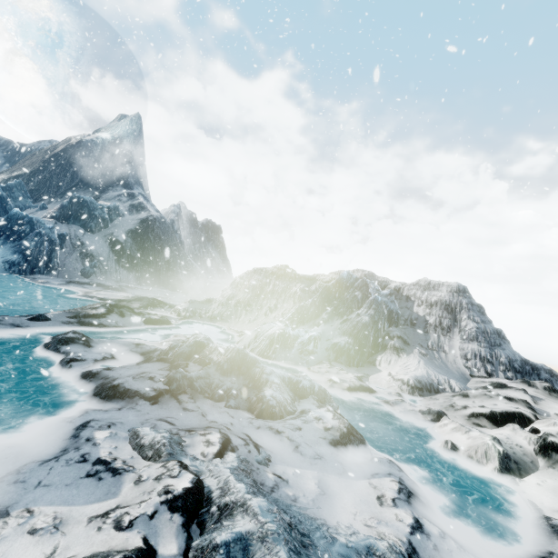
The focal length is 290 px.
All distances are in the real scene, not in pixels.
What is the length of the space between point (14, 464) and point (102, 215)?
41.4 m

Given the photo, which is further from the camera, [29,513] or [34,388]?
[34,388]

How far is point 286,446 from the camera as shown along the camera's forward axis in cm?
581

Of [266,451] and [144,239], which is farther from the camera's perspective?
[144,239]

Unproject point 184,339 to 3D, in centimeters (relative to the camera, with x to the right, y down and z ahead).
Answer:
(-413, 267, 1287)

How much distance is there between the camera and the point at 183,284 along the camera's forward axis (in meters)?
40.5

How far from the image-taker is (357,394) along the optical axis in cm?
1017

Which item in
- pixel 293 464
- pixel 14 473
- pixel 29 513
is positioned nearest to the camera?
pixel 29 513

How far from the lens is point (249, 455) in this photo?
16.5ft

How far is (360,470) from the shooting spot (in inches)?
217

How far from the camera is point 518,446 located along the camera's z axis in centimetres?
698

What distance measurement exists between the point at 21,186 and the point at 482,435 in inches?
2323

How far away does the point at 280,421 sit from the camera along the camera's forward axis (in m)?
6.73

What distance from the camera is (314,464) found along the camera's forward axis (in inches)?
210

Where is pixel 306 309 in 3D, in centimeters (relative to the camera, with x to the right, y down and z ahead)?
(172, 189, 1792)

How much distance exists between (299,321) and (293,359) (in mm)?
4698

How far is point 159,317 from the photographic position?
1609 centimetres

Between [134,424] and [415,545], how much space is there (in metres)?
4.77

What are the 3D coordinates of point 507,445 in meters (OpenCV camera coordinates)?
(5.54, 4.04, 7.00)

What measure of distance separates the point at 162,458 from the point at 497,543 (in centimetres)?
535

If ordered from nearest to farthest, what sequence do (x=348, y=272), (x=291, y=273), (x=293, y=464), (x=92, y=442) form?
(x=92, y=442), (x=293, y=464), (x=348, y=272), (x=291, y=273)

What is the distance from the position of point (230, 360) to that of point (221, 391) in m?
1.03

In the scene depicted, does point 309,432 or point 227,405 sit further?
point 227,405
